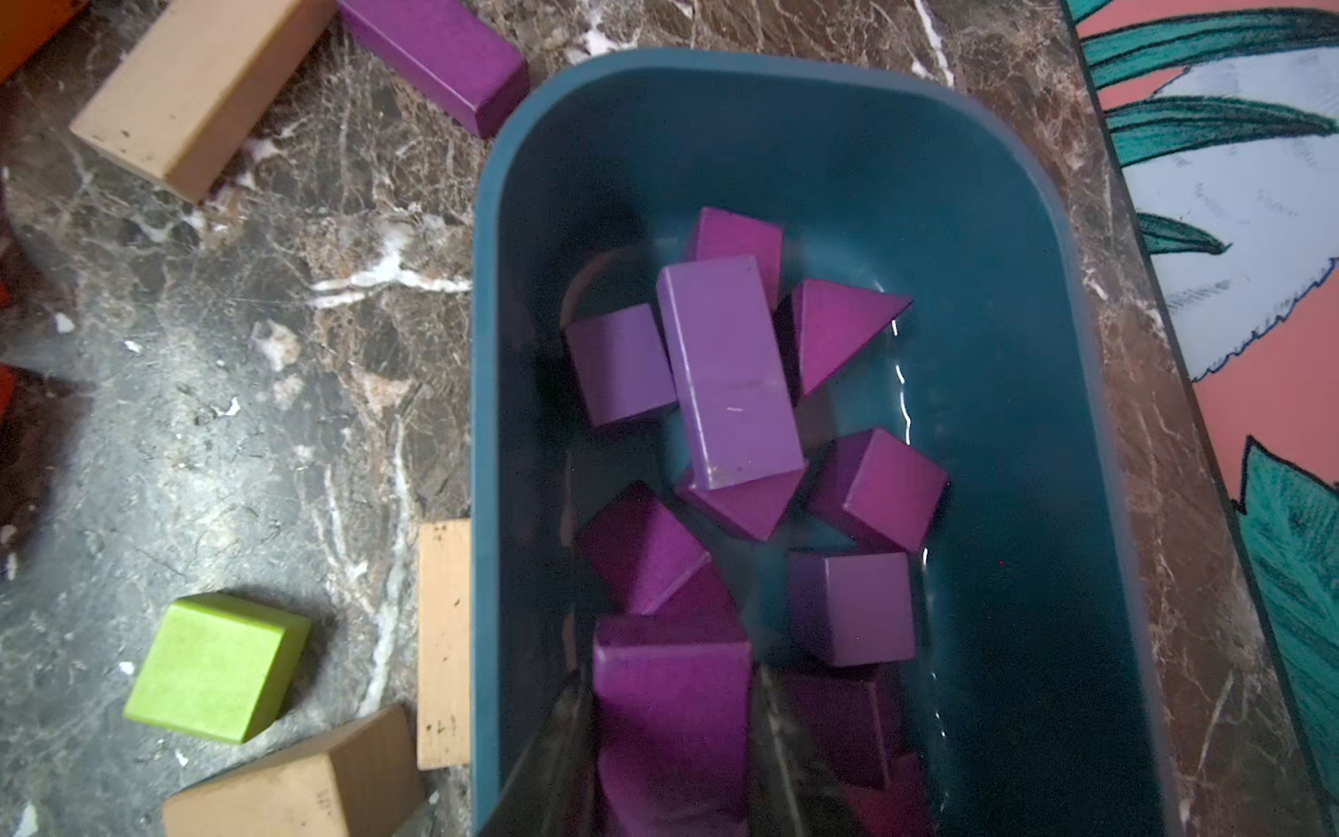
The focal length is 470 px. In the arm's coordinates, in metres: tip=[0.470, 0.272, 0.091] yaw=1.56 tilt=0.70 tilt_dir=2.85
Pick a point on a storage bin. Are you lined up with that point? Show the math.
Storage bin: pixel (500, 363)
Where the gripper would land if it went straight down: (666, 698)
Error right in the image ~ -0.037 m
Error up in the image ~ 0.065 m
Image right, in the arm's axes = (cos(yaw), sin(yaw)) = (cos(1.56), sin(1.56)) = (0.011, 1.000)
Image up, in the arm's axes = (-sin(yaw), cos(yaw)) = (-1.000, 0.011)
Move = error right * image right + error up * image up = -0.037 * (0.011, 1.000) + 0.065 * (-1.000, 0.011) = (-0.065, -0.036) m
New position = tip + move = (0.470, 0.272) + (-0.065, -0.036) = (0.405, 0.236) m
Length of the move = sqrt((-0.065)**2 + (-0.036)**2) = 0.074 m
Lined up (within 0.02 m)? 0.074 >= 0.02, so no
